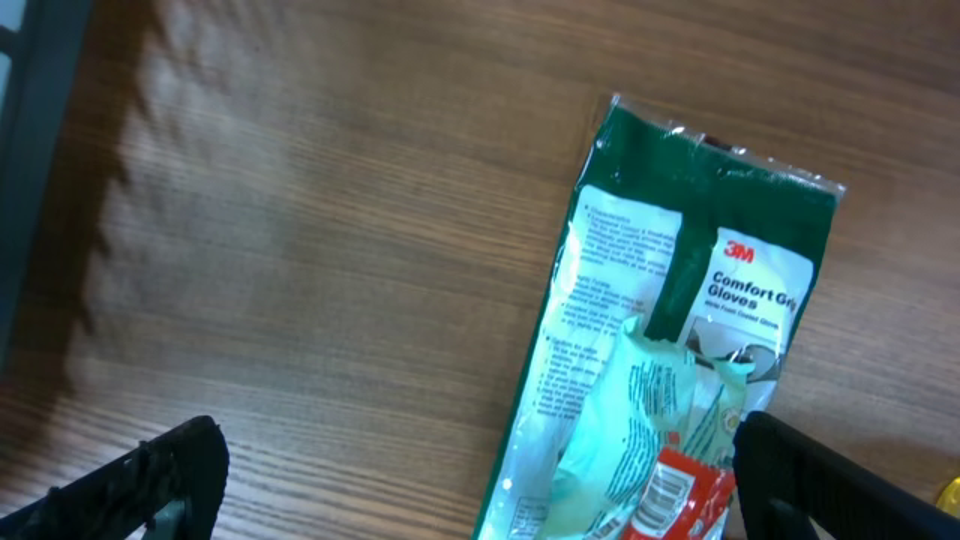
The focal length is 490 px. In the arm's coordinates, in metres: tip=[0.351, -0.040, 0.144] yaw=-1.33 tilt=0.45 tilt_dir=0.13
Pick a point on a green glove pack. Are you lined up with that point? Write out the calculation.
Green glove pack: pixel (690, 315)
Where the gripper would land: (462, 335)
Offset right in the image ≈ 0.113 m
Offset up in the image ≈ 0.011 m
Image right, in the arm's axes = (cos(yaw), sin(yaw)) = (cos(-1.33), sin(-1.33)) = (0.238, -0.971)
Image up, in the arm's axes = (-sin(yaw), cos(yaw)) = (0.971, 0.238)
Move = offset right × image right + offset up × image up = 0.113 × (0.238, -0.971) + 0.011 × (0.971, 0.238) = (0.038, -0.107) m
New position = tip + move = (0.351, -0.040) + (0.038, -0.107) = (0.389, -0.147) m
Distance to move = √(0.038² + (-0.107)²) = 0.114 m
Lined up (within 0.02 m)? 0.114 ≥ 0.02, so no
